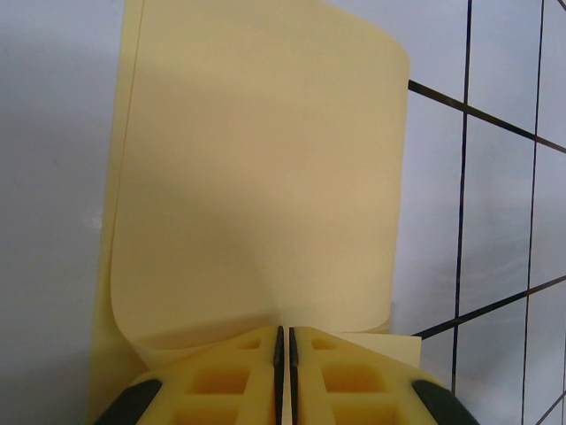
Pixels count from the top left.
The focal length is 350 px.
Q: Who's farther from the camera here, pixel (308,188) or pixel (418,285)?
A: Pixel (418,285)
Q: Who's farther from the camera here, pixel (80,227) or pixel (559,339)?
A: Pixel (559,339)
Q: Who's farther from the camera here, pixel (49,236) or pixel (421,196)?
A: Pixel (421,196)
Q: What's the camera depth reading for pixel (178,258)? Use mm.
A: Roughly 79 mm
Q: What is the direct line distance between pixel (178,258) and pixel (80,227)? Use mm.
A: Roughly 21 mm
Q: what is distance between pixel (559,339) and pixel (418,285)
Use mm.
A: Roughly 226 mm
